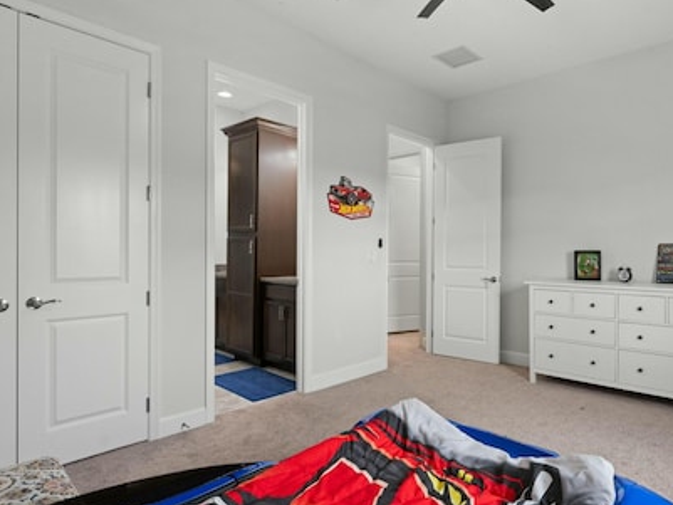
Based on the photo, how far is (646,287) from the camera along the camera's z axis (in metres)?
3.03

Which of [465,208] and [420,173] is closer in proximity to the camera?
[465,208]

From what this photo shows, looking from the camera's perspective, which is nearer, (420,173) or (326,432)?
(326,432)

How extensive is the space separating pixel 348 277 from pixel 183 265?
1.45 m

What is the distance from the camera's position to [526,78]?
4234 millimetres

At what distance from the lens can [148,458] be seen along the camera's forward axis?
271cm

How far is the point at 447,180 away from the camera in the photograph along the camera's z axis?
479cm

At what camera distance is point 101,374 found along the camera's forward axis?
2.80 meters

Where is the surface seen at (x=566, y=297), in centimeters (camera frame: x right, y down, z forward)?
(199, 39, 352)

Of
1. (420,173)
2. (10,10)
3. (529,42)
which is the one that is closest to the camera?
(10,10)

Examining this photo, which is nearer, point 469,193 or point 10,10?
point 10,10

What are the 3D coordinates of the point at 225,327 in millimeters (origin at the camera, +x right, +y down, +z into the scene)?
(-1150, 830, 5166)

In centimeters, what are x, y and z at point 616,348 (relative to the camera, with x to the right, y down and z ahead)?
(225, 77, 321)

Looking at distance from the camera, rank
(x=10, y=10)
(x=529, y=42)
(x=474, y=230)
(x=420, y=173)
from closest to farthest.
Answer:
(x=10, y=10) → (x=529, y=42) → (x=474, y=230) → (x=420, y=173)

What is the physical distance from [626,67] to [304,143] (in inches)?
115

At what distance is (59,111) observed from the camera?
2.66 m

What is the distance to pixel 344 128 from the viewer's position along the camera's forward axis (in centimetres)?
401

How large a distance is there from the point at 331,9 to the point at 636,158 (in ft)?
9.27

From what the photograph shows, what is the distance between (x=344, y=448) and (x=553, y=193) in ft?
11.9

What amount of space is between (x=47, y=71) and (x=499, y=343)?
4.10m

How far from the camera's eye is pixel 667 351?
9.61ft

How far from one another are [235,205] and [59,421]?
276cm

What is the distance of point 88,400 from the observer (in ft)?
9.04
